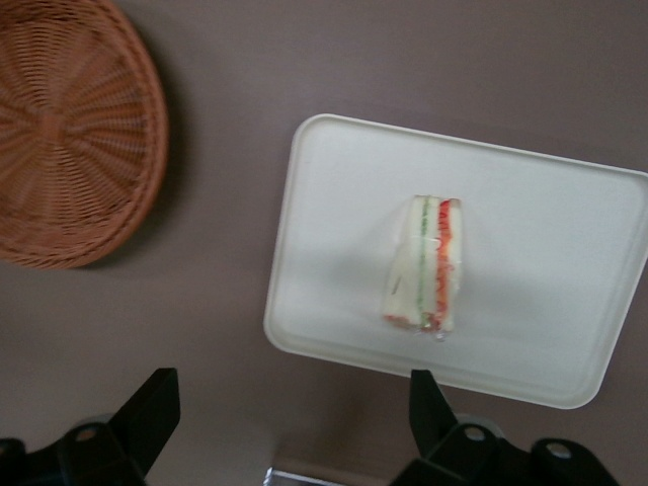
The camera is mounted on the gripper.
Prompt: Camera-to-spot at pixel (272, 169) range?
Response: 42.4 cm

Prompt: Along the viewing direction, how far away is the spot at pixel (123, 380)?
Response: 49.1 cm

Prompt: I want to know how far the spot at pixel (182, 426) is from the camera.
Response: 49.6 cm

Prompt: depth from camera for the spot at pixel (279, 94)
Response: 40.8 cm

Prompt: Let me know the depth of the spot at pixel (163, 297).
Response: 46.4 cm

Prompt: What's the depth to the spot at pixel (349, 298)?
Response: 44.3 cm

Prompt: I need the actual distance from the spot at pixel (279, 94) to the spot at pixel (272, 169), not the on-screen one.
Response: 7.7 cm

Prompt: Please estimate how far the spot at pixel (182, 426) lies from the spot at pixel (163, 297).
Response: 17.2 cm

